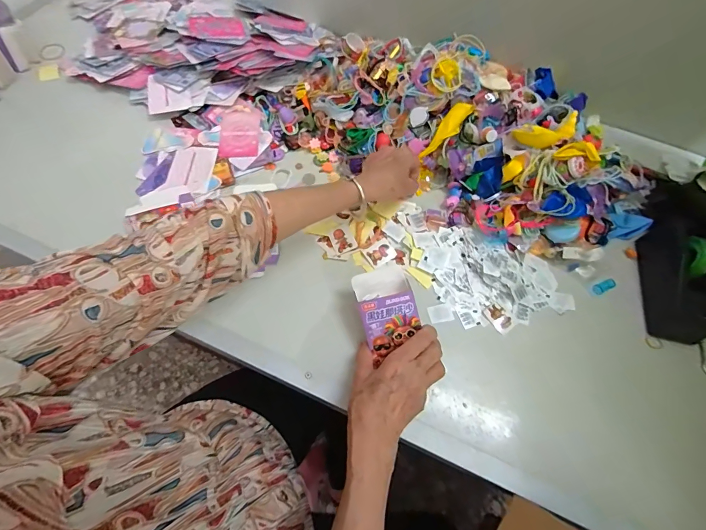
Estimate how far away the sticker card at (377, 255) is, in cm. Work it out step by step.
Edge pixels: (367, 261), (392, 247)
Physical span ≈ 4.2 cm
Apparent span = √((392 − 367)² + (261 − 247)²) = 29 px
Focal length ≈ 360 px
Depth = focal length × physical span ÷ apparent span = 360 × 4.2 ÷ 29 = 52.1 cm
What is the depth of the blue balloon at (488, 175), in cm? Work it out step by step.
Edge pixels: (487, 158), (487, 198)
Physical span ≈ 5.9 cm
Apparent span = 198 − 158 = 40 px
Depth = focal length × physical span ÷ apparent span = 360 × 5.9 ÷ 40 = 53.1 cm
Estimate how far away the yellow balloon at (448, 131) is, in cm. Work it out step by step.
Edge pixels: (462, 102), (421, 159)
Physical span ≈ 10.4 cm
Apparent span = √((462 − 421)² + (159 − 102)²) = 70 px
Depth = focal length × physical span ÷ apparent span = 360 × 10.4 ÷ 70 = 53.5 cm
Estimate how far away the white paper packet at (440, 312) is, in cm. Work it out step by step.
Edge pixels: (428, 316), (452, 310)
Physical span ≈ 3.3 cm
Apparent span = √((452 − 428)² + (316 − 310)²) = 25 px
Depth = focal length × physical span ÷ apparent span = 360 × 3.3 ÷ 25 = 47.5 cm
